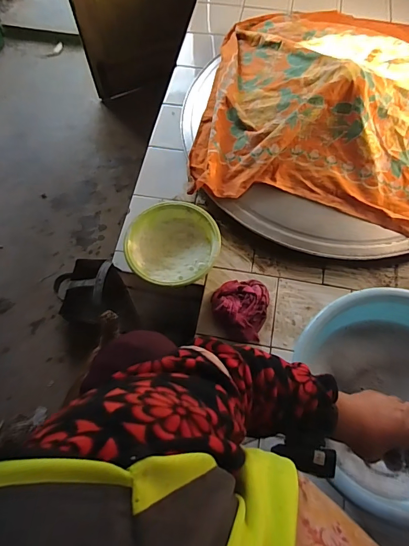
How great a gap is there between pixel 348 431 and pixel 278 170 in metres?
0.560

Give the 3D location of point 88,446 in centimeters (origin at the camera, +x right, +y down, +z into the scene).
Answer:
(-5.9, 8.8, 19.2)

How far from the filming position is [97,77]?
1.846m

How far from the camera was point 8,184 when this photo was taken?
1711 mm

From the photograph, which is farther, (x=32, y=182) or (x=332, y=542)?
(x=32, y=182)

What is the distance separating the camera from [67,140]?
182.7 centimetres

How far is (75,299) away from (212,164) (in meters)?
0.816

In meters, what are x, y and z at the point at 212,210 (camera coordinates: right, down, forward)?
(0.019, -0.146, 0.879)

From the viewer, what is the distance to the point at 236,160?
86.7 centimetres

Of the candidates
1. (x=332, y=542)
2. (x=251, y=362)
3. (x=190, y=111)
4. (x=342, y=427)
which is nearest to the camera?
(x=332, y=542)

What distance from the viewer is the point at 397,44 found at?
1.041m

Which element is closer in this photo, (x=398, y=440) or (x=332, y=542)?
(x=332, y=542)

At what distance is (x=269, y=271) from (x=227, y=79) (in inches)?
19.48

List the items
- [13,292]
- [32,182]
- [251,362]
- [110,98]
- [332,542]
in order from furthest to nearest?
[110,98] > [32,182] > [13,292] > [251,362] > [332,542]

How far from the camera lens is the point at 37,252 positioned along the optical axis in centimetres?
161.5

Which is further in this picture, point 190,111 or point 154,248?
point 190,111

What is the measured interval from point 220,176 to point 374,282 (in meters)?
0.405

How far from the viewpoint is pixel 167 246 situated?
852mm

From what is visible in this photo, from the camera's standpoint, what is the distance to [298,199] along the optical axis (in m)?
0.812

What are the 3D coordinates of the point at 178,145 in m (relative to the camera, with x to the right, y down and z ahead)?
(-0.072, -0.345, 1.026)

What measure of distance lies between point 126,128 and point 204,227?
145.9cm

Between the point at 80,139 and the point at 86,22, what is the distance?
48.2 cm

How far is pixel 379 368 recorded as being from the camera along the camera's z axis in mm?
710
